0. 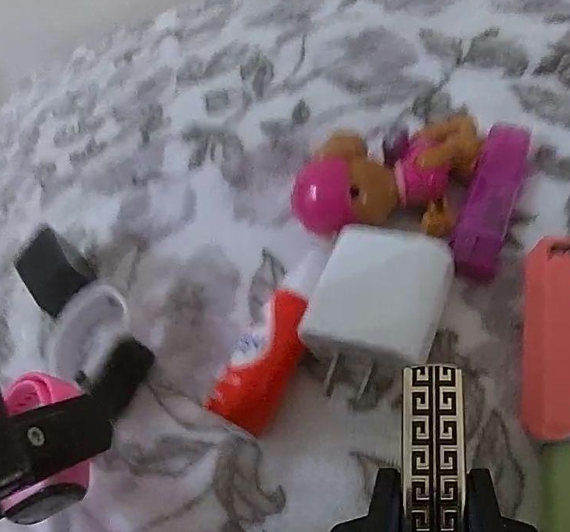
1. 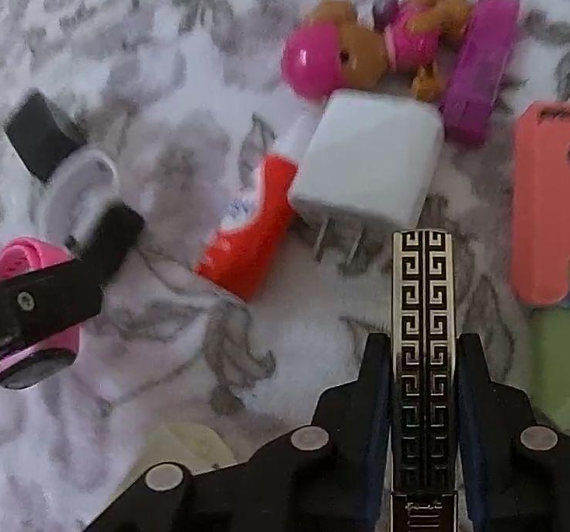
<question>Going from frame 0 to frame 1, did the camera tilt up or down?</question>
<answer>Down</answer>
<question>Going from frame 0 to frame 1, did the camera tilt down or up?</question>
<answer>Down</answer>
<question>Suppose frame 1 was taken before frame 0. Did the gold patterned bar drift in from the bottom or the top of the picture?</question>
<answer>The top</answer>
